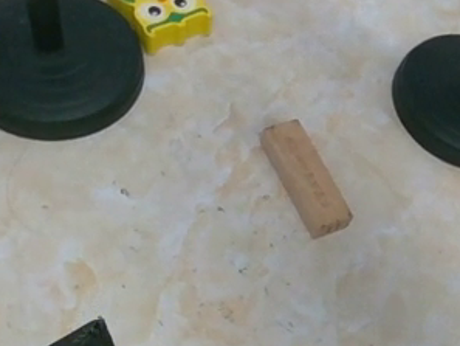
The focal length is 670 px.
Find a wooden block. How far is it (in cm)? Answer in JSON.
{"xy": [287, 143], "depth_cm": 41.2}
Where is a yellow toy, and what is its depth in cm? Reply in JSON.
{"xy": [164, 10], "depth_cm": 43.4}
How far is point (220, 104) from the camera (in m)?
0.432
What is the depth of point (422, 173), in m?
0.443
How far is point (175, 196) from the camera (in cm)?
39.6
